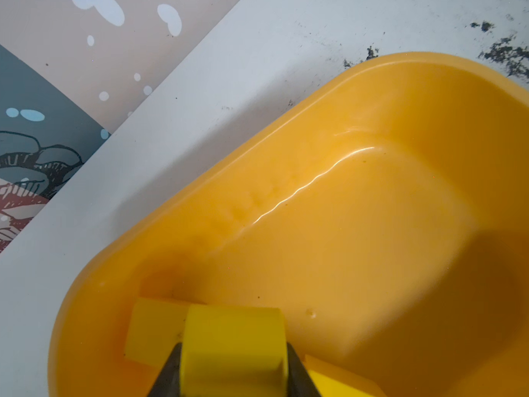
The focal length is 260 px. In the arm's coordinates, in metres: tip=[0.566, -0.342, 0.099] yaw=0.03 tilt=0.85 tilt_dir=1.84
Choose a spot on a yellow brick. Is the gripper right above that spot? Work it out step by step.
Yellow brick: pixel (235, 328)
Spot straight below the gripper: (229, 356)
Gap right in the picture ≈ 0.006 m
Gap up in the picture ≈ 0.010 m
Picture right, in the arm's axes = (cos(yaw), sin(yaw)) = (cos(0.03), sin(0.03)) = (1.000, 0.030)
Picture up, in the arm's axes = (-sin(yaw), cos(yaw)) = (-0.030, 1.000)
Move = gap right · picture right + gap up · picture up = 0.006 · (1.000, 0.030) + 0.010 · (-0.030, 1.000) = (0.006, 0.010) m
Target = tip + move = (0.566, -0.342) + (0.006, 0.010) = (0.572, -0.332) m
Length of the move = √(0.006² + 0.010²) = 0.012 m
Lined up (within 0.02 m)? 0.012 < 0.02, so yes
